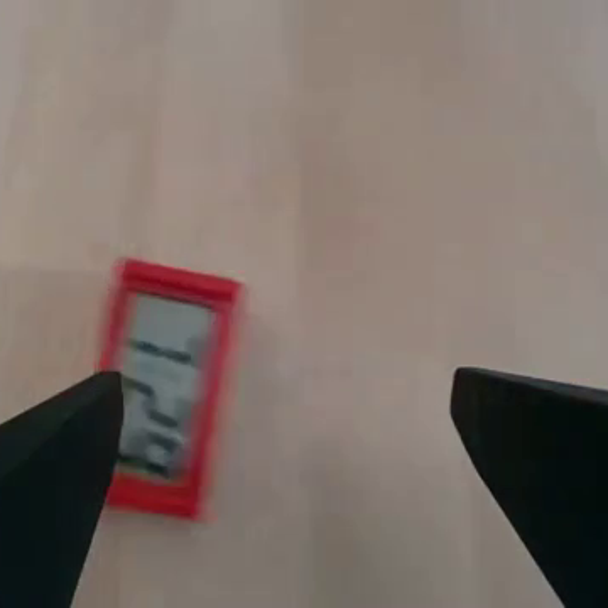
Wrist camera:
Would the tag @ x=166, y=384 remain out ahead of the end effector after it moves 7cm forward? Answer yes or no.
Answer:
no
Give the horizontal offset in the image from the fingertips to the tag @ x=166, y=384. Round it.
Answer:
My estimate is 0.03m left.
